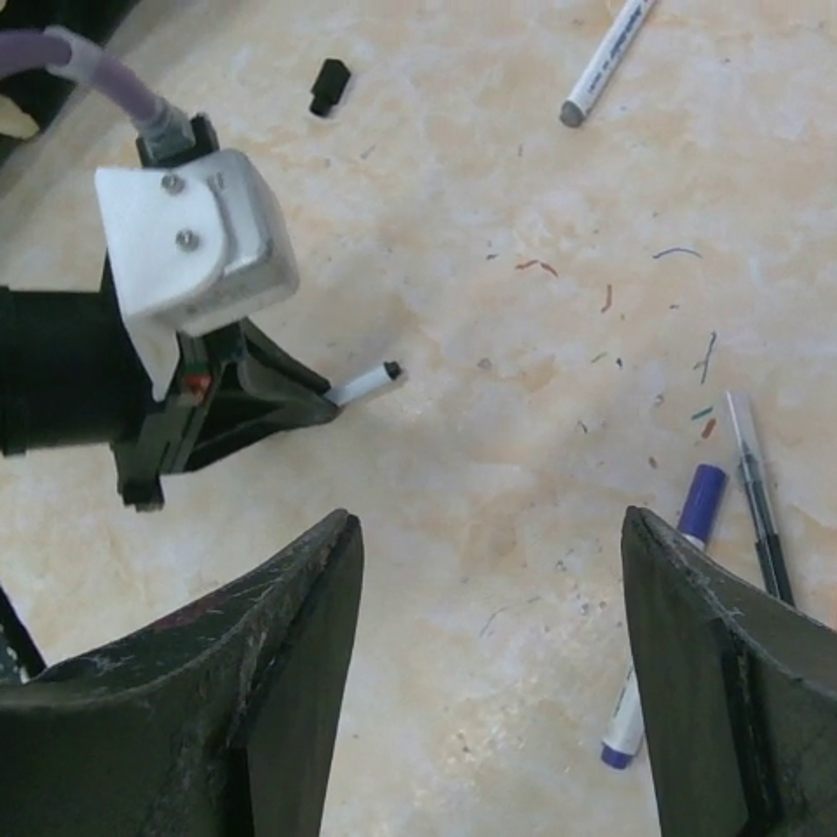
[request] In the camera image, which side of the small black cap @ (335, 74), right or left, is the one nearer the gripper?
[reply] right
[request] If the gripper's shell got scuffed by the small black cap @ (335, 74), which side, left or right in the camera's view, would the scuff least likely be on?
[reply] right
